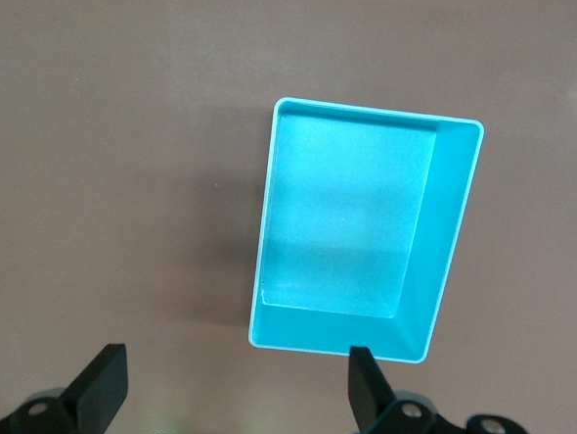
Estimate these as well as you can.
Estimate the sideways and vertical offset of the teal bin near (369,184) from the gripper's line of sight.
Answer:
16.3cm right and 6.3cm up, roughly.
